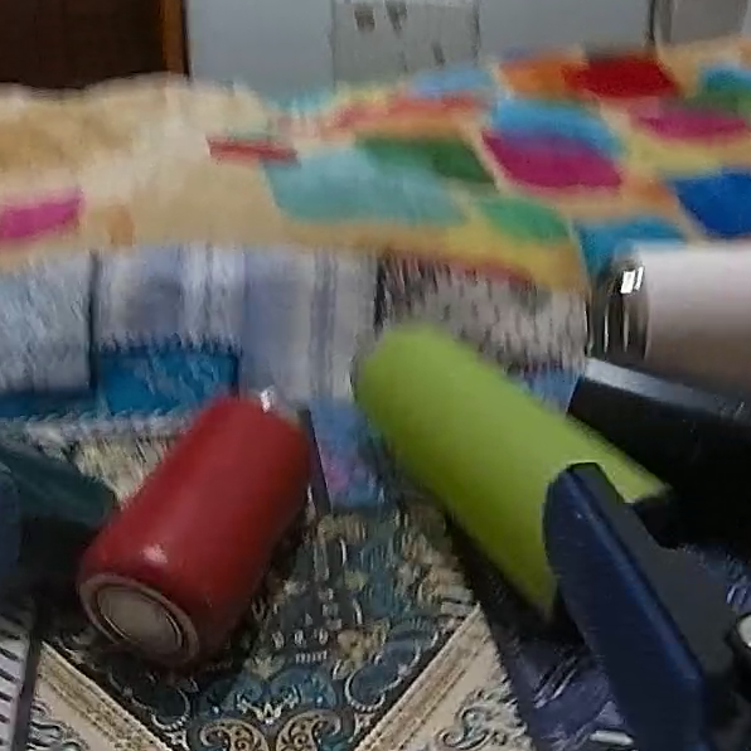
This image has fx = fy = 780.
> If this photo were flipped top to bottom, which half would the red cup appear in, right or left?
left
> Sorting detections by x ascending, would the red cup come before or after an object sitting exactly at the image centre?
before
